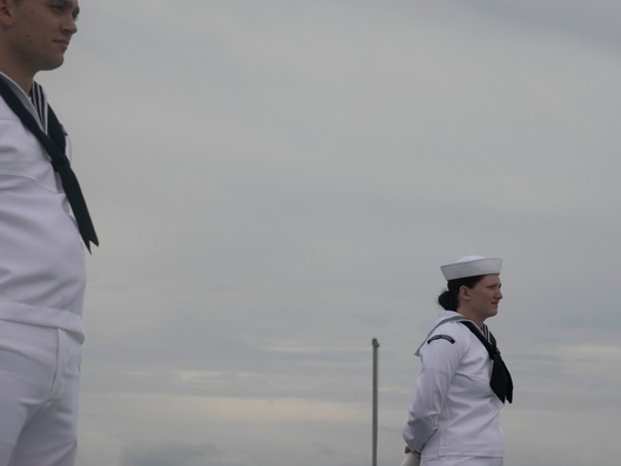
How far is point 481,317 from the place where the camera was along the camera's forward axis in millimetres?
7947

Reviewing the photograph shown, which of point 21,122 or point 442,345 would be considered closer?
point 21,122

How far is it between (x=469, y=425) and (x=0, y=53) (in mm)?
4395

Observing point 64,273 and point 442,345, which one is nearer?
point 64,273

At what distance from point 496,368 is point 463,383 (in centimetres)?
26

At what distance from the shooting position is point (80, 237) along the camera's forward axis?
3853 mm

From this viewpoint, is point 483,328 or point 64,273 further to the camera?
point 483,328

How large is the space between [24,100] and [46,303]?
0.67 metres

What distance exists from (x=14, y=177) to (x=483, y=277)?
4776mm

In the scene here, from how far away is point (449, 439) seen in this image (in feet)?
24.1

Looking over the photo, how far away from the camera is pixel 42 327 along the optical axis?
3526 millimetres

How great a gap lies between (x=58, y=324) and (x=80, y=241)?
34 centimetres

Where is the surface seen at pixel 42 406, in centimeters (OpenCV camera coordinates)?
(-78, 51, 356)

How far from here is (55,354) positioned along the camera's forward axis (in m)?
3.55

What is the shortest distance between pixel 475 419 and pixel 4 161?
4.44 meters

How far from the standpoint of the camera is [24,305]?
11.5 ft

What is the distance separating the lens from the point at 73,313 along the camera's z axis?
144 inches

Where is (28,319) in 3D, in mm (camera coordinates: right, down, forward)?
(-802, 247, 3489)

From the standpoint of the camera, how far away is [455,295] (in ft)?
26.6

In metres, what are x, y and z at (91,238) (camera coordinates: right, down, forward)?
(-0.70, 0.02, 3.93)

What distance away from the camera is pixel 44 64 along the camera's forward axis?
3859mm
